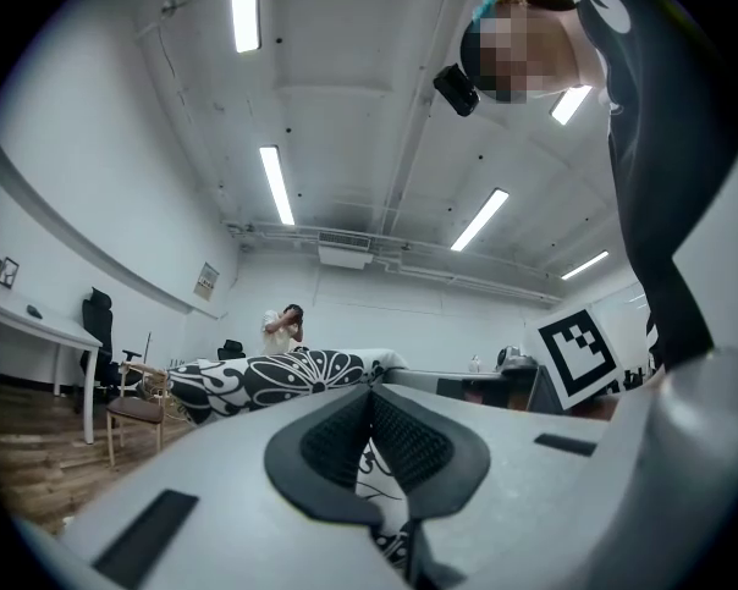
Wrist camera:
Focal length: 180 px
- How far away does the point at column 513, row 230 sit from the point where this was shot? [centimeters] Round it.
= 318
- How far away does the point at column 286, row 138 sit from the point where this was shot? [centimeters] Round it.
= 180
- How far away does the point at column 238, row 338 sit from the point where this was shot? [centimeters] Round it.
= 298
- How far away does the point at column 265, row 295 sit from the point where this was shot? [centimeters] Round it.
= 334
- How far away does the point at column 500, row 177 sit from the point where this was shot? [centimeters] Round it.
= 224
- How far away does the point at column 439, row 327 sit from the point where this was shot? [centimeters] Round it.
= 358
